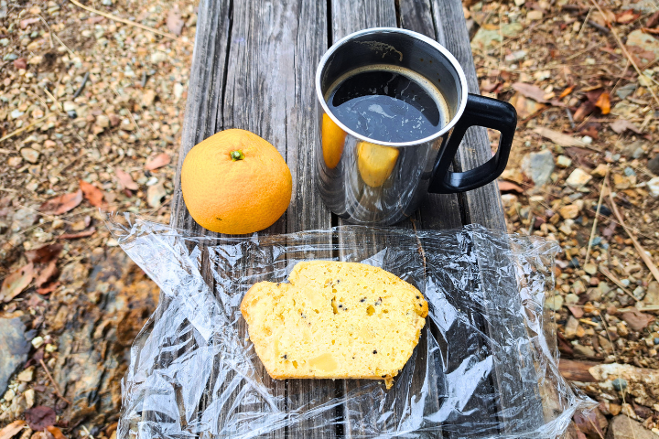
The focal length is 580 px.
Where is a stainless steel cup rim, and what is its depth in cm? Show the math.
Pixel: (416, 37)
Endpoints: (316, 69), (466, 97)
Apparent size = sqrt((466 - 316)^2 + (97 - 69)^2) = 153 px
Physical size ≈ 8.0 cm
Distance from the camera = focal length * physical size / apparent size = 580 * 8.0 / 153 = 30.3 cm
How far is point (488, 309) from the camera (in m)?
0.348
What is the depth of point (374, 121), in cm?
31.4
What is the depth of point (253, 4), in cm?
41.4
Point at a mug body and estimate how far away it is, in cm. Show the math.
Pixel: (372, 161)
Endpoints: (360, 223), (404, 29)
Apparent size = sqrt((404 - 360)^2 + (223 - 29)^2) = 199 px
Physical size ≈ 10.8 cm
Distance from the camera = focal length * physical size / apparent size = 580 * 10.8 / 199 = 31.5 cm
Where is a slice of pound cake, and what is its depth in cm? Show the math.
Pixel: (334, 321)
Endpoints: (248, 323), (424, 321)
Apparent size = sqrt((424 - 248)^2 + (323 - 321)^2) = 176 px
Physical size ≈ 10.1 cm
Distance from the camera = focal length * physical size / apparent size = 580 * 10.1 / 176 = 33.3 cm
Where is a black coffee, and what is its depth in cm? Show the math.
Pixel: (388, 104)
Endpoints: (329, 94), (446, 113)
Apparent size = sqrt((446 - 329)^2 + (113 - 94)^2) = 119 px
Physical size ≈ 6.6 cm
Distance from the camera = focal length * physical size / apparent size = 580 * 6.6 / 119 = 32.2 cm
